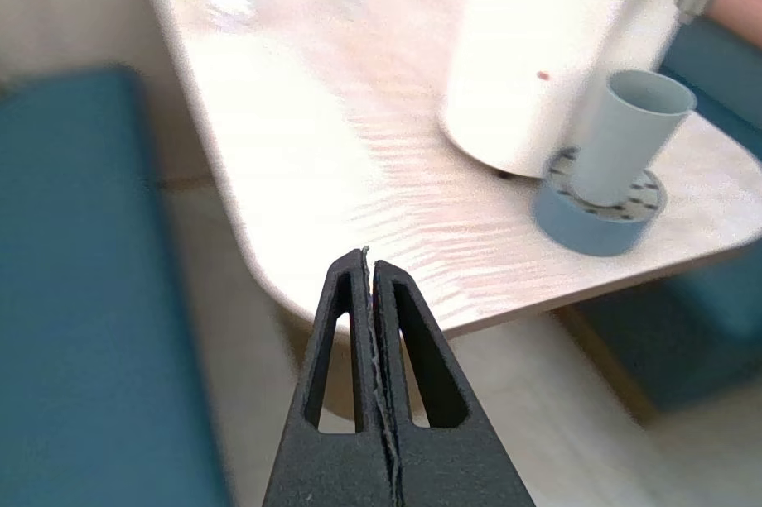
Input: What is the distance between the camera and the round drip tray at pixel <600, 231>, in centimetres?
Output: 51.7 cm
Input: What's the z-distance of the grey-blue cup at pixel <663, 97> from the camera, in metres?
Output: 0.455 m
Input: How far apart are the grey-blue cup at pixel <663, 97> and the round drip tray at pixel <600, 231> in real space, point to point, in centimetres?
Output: 12.6 cm
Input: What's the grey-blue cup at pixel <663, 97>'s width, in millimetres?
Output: 61 mm
